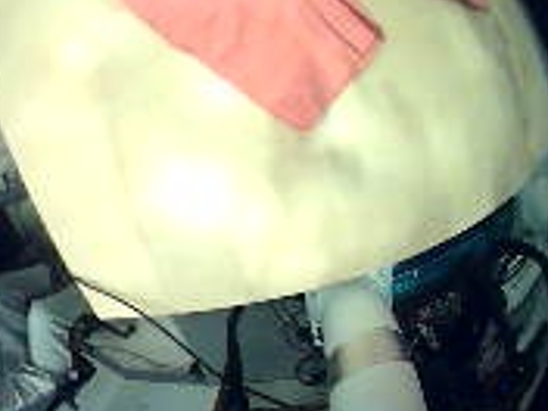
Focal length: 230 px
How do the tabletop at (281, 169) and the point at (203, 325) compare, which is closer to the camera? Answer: The tabletop at (281, 169).
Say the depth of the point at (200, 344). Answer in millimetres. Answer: 558 mm.
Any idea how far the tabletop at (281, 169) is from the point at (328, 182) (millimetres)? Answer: 53 mm.
